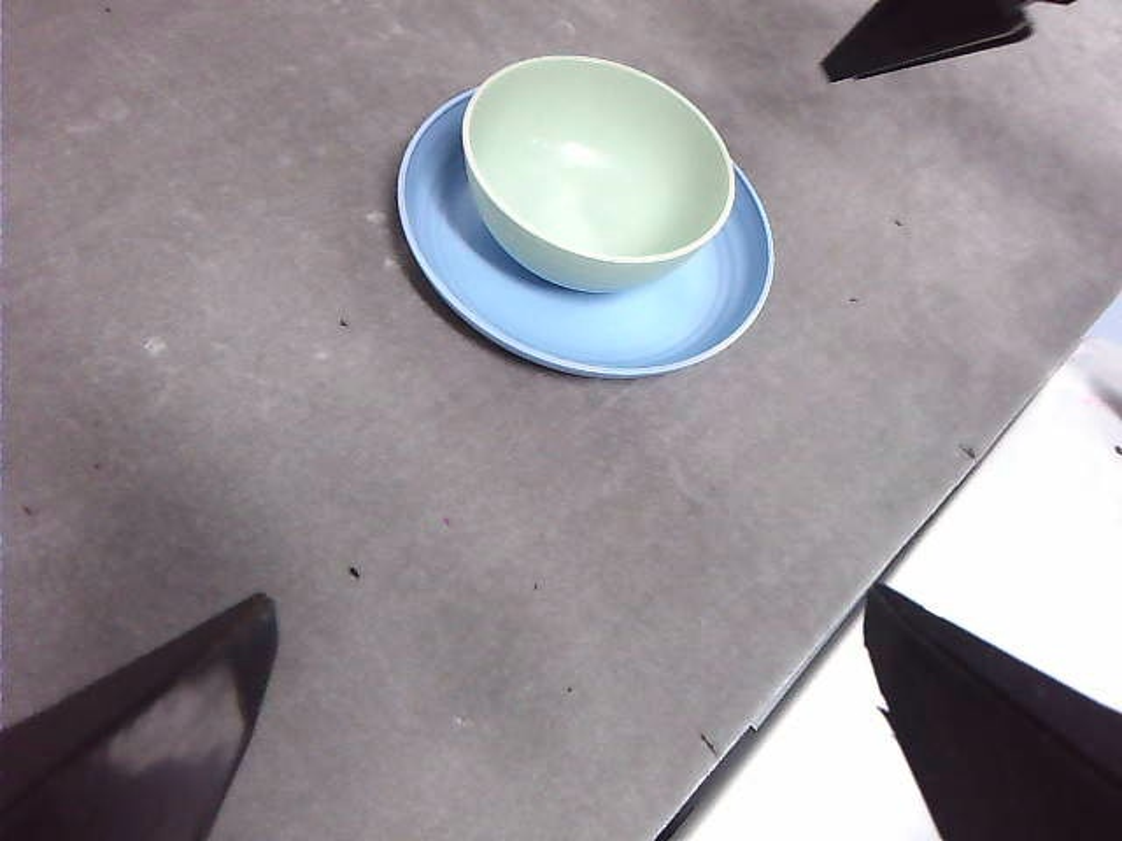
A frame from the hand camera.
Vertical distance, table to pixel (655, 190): 18 mm
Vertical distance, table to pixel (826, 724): 0 mm
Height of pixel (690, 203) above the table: 29 mm
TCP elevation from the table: 204 mm
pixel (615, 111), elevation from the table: 37 mm
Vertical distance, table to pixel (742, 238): 15 mm
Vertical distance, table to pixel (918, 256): 0 mm
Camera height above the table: 323 mm
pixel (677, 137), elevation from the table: 42 mm
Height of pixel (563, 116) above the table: 30 mm
